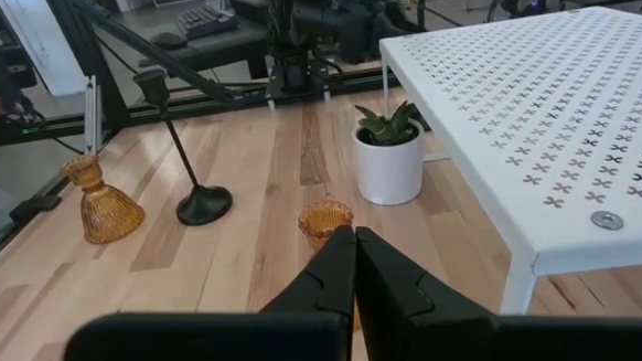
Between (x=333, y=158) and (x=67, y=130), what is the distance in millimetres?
563

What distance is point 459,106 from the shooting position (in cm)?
22.4

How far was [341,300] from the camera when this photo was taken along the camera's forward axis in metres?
0.06

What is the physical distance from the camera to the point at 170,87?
0.81 m

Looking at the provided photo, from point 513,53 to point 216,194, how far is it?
338 mm

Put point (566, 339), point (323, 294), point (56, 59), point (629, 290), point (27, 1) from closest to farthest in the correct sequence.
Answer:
point (566, 339)
point (323, 294)
point (629, 290)
point (27, 1)
point (56, 59)

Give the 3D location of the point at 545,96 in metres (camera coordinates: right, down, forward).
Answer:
(0.138, -0.052, 0.220)

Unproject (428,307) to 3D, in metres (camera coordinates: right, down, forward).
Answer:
(0.018, 0.021, 0.060)

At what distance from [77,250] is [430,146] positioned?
447mm

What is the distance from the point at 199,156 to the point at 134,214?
154 millimetres

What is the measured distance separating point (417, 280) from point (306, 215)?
187 millimetres

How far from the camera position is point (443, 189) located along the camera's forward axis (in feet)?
1.33

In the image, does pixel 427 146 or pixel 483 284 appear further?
pixel 427 146

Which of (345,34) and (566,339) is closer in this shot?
(566,339)

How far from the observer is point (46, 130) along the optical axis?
0.71 metres

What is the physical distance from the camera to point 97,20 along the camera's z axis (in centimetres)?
59.2

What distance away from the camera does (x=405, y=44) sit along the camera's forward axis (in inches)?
13.90

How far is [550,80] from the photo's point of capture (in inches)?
9.40

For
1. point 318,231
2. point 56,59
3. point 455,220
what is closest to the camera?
point 318,231

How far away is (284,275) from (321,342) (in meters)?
0.31

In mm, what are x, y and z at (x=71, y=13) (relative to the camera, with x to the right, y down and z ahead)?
(-413, -275, 587)

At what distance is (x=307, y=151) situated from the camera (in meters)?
0.52

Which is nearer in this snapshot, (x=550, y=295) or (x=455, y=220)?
(x=550, y=295)
